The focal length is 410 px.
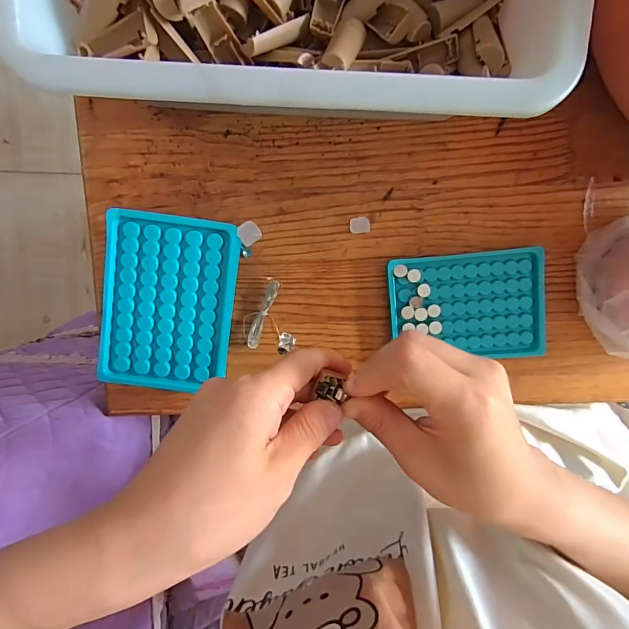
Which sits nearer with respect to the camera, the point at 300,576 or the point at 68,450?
the point at 300,576

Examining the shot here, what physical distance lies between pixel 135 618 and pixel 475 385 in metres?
0.481

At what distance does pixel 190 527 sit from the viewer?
15.3cm

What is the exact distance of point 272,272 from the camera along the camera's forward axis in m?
0.363

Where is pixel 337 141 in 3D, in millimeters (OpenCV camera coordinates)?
(20, -147, 349)

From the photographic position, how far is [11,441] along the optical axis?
0.303 meters

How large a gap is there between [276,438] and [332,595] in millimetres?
92

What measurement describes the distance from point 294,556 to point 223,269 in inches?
8.19

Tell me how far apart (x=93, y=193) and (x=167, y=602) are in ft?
1.569

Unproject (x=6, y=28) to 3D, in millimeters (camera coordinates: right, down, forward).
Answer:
(-166, -154, 221)

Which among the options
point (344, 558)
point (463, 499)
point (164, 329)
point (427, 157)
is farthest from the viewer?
point (427, 157)

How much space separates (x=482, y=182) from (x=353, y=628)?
0.331 m

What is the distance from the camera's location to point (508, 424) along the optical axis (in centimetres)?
18.8

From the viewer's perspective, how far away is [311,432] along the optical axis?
19.4 cm

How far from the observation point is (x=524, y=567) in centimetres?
22.8

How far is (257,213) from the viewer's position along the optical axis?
0.356 m

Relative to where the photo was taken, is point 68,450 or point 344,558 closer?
point 344,558

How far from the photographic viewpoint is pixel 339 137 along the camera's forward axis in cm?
34.9

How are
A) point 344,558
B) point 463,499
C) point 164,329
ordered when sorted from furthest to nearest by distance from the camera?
point 164,329 → point 344,558 → point 463,499

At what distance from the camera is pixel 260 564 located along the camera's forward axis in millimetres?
265

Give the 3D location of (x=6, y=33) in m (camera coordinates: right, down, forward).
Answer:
(-0.166, -0.151, 0.221)

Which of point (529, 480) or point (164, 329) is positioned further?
point (164, 329)

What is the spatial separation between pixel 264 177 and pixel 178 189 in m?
0.075
